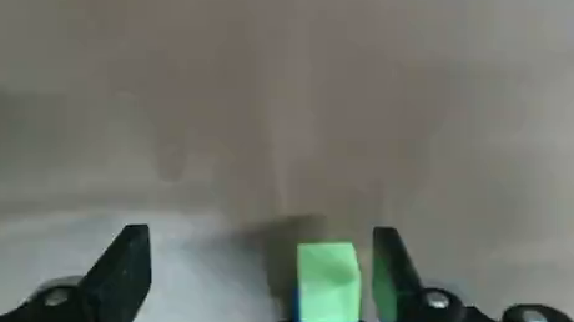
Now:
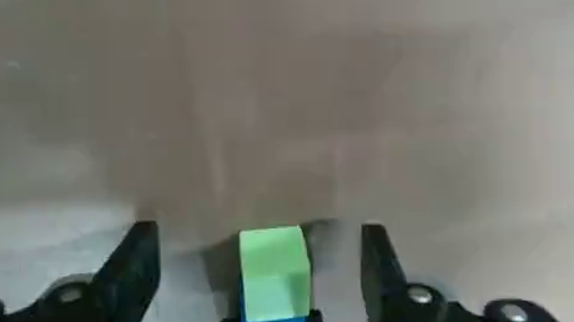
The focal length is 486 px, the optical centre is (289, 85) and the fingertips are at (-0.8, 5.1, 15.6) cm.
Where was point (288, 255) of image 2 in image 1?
[340, 267]
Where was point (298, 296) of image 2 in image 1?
[348, 306]
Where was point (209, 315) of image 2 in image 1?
[266, 317]
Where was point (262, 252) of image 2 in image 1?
[316, 263]
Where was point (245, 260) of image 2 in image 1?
[301, 269]
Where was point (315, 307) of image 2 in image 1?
[362, 318]
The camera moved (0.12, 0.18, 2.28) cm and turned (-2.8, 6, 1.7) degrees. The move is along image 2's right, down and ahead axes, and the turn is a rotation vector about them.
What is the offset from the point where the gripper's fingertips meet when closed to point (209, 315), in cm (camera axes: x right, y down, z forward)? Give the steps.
Same point in image 1: (266, 317)
Lens distortion: small
Without the rotation = (266, 317) rotated by (2.8, -6, -1.7) degrees = (222, 292)
Disparity in y = 292 - 315 = -23 px
Pixels from centre = 292 - 85 = 207 px
Depth = (focal length · move down - pixels from centre · move ahead) / disparity = (486 · 0.18 - 207 · 2.28) / (-23) = (87.48 - 471.96) / (-23) = -384.48 / (-23) = 16.7 cm
Right of the camera = (x - centre x) · depth / focal length = (209 - 289) · 16.7 / 486 = -2.7 cm
Down from the camera = (y - centre y) · depth / focal length = (315 - 85) · 16.7 / 486 = 7.9 cm
Offset = (right, down, depth) - fingertips = (-2.7, 7.9, 16.7) - (-0.8, 5.1, 15.6) = (-1.9, 2.8, 1.1) cm
Between the fingers? no
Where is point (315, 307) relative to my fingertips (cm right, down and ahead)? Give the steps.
Same point in image 1: (362, 318)
Lens distortion: small
Without the rotation = (362, 318) rotated by (2.8, -6, -1.7) degrees = (316, 286)
Disparity in y = 286 - 307 = -21 px
Pixels from centre = 286 - 85 = 201 px
Depth = (focal length · move down - pixels from centre · move ahead) / disparity = (486 · 0.18 - 201 · 2.28) / (-21) = (87.48 - 458.28) / (-21) = -370.8 / (-21) = 17.7 cm
Right of the camera = (x - centre x) · depth / focal length = (315 - 289) · 17.7 / 486 = 0.9 cm
Down from the camera = (y - centre y) · depth / focal length = (307 - 85) · 17.7 / 486 = 8.1 cm
Offset = (right, down, depth) - fingertips = (0.9, 8.1, 17.7) - (-0.8, 5.1, 15.6) = (1.7, 3.0, 2.1) cm
Between the fingers? no
